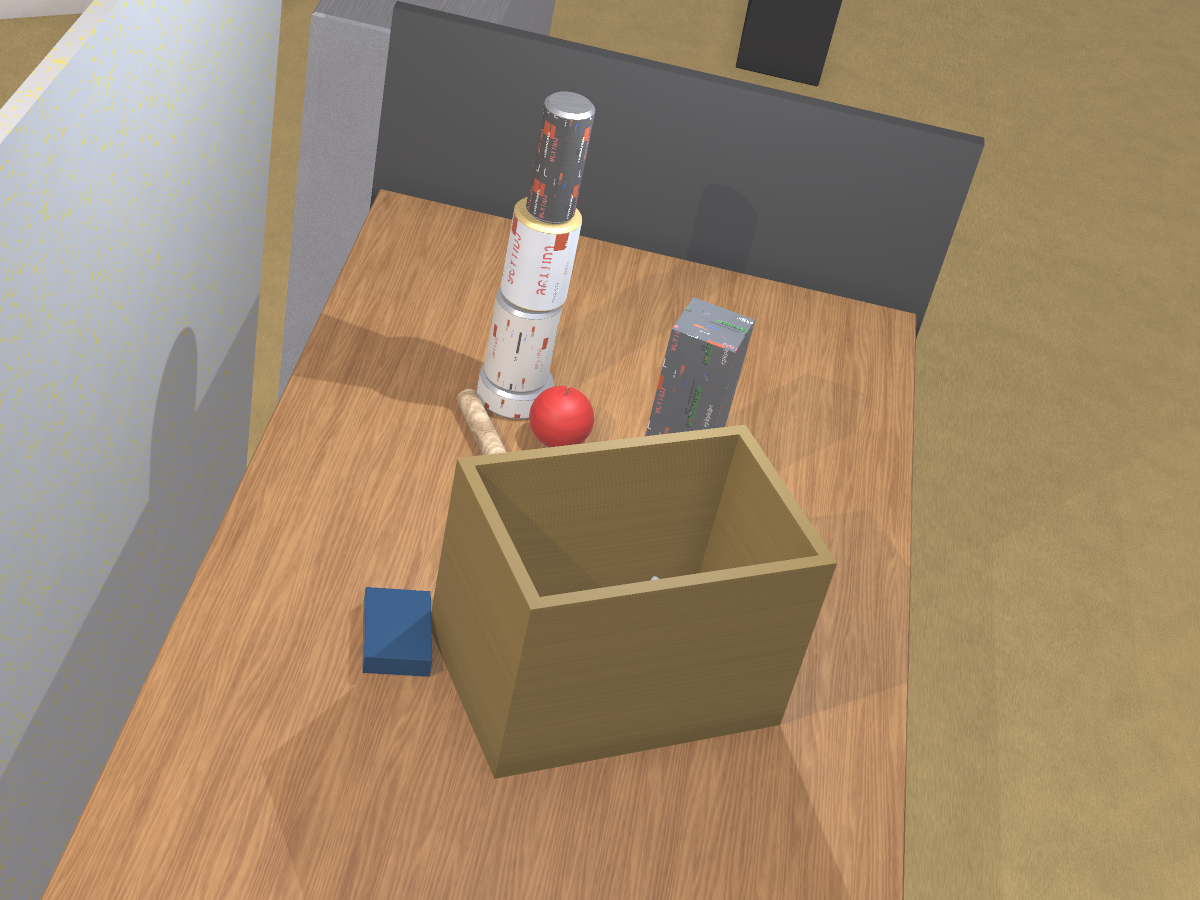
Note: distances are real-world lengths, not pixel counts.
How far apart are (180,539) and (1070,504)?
5.246ft

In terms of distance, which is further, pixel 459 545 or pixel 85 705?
pixel 85 705

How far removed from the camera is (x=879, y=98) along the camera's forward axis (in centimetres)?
434.1

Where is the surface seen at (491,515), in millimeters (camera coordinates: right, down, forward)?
(-97, 58, 1660)

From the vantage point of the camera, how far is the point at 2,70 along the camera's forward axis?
12.304ft

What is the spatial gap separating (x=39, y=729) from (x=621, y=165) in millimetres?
989

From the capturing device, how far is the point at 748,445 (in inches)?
71.06

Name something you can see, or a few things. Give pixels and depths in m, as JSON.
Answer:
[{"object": "can", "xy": [539, 260], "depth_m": 1.997}]

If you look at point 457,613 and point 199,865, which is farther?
point 457,613

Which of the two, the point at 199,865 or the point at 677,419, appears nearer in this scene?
the point at 199,865

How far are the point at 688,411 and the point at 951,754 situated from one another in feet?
3.318

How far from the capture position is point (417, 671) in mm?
1790

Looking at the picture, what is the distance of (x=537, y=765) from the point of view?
172.5cm

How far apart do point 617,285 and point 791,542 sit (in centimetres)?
71.5

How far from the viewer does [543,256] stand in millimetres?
1994

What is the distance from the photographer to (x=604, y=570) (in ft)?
6.148

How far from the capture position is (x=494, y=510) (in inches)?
65.59

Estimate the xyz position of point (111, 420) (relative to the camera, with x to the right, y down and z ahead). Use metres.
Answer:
(-0.523, -0.032, 1.993)
